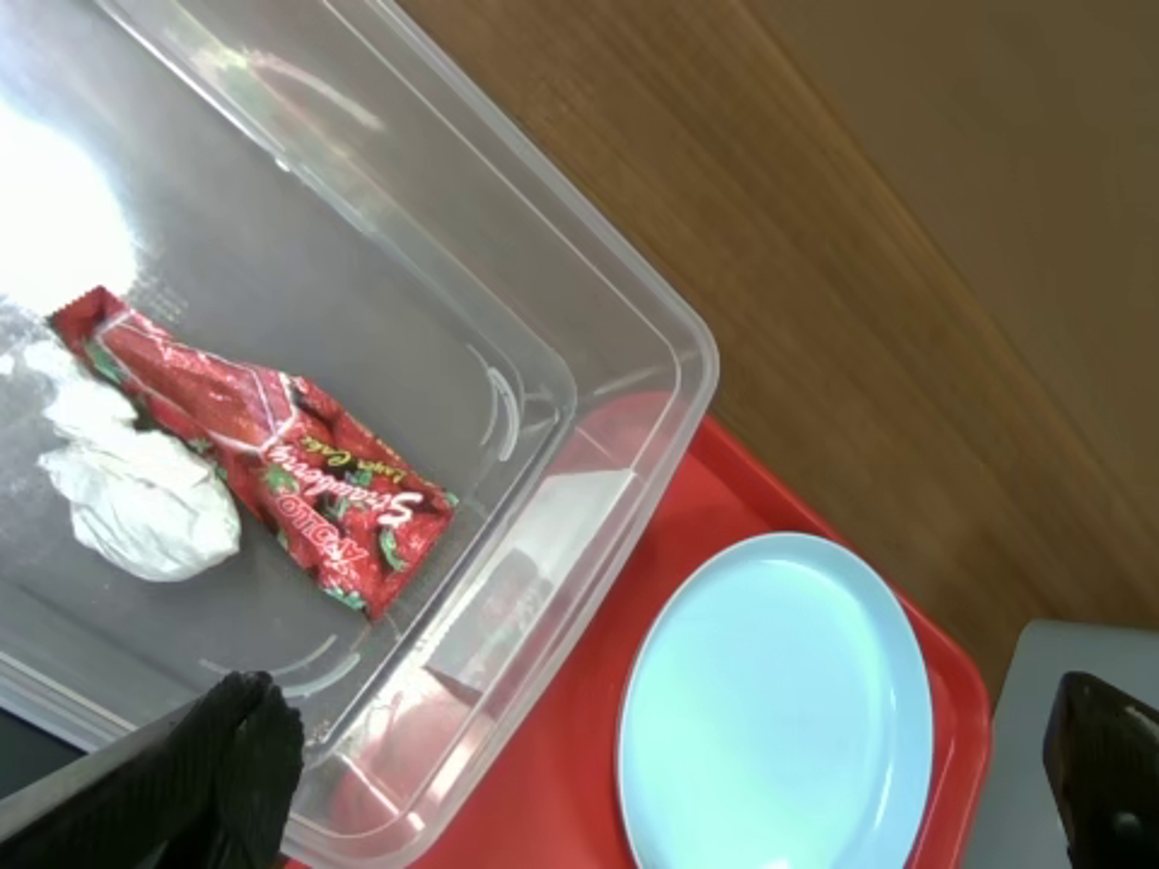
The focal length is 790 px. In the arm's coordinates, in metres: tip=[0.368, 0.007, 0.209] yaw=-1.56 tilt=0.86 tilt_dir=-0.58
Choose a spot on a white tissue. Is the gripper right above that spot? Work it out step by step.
White tissue: pixel (153, 510)
Spot straight below the gripper: (332, 648)
Error right in the image ≈ -0.059 m
Error up in the image ≈ 0.041 m
Image right, in the arm's axes = (cos(yaw), sin(yaw)) = (cos(-1.56), sin(-1.56)) = (0.011, -1.000)
Image up, in the arm's axes = (-sin(yaw), cos(yaw)) = (1.000, 0.011)
Move = error right * image right + error up * image up = -0.059 * (0.011, -1.000) + 0.041 * (1.000, 0.011) = (0.040, 0.059) m
Goal = tip + move = (0.368, 0.007) + (0.040, 0.059) = (0.408, 0.066) m
Length of the move = sqrt(0.040^2 + 0.059^2) = 0.071 m
Lined up (within 0.02 m)? 0.071 >= 0.02, so no
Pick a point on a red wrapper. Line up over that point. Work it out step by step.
Red wrapper: pixel (358, 515)
Spot straight below the gripper: (332, 648)
Error right in the image ≈ 0.001 m
Error up in the image ≈ 0.046 m
Image right, in the arm's axes = (cos(yaw), sin(yaw)) = (cos(-1.56), sin(-1.56)) = (0.011, -1.000)
Image up, in the arm's axes = (-sin(yaw), cos(yaw)) = (1.000, 0.011)
Move = error right * image right + error up * image up = 0.001 * (0.011, -1.000) + 0.046 * (1.000, 0.011) = (0.046, 0.000) m
Goal = tip + move = (0.368, 0.007) + (0.046, 0.000) = (0.414, 0.007) m
Length of the move = sqrt(0.046^2 + 0.000^2) = 0.046 m
Lined up before the move (within 0.02 m)? 0.046 >= 0.02, so no
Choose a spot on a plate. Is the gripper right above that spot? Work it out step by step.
Plate: pixel (776, 727)
Spot straight below the gripper: (332, 648)
Error right in the image ≈ 0.202 m
Error up in the image ≈ -0.039 m
Image right, in the arm's axes = (cos(yaw), sin(yaw)) = (cos(-1.56), sin(-1.56)) = (0.011, -1.000)
Image up, in the arm's axes = (-sin(yaw), cos(yaw)) = (1.000, 0.011)
Move = error right * image right + error up * image up = 0.202 * (0.011, -1.000) + (-0.039) * (1.000, 0.011) = (-0.037, -0.202) m
Goal = tip + move = (0.368, 0.007) + (-0.037, -0.202) = (0.331, -0.195) m
Length of the move = sqrt((-0.037)^2 + (-0.202)^2) = 0.205 m
Lined up (within 0.02 m)? 0.205 >= 0.02, so no
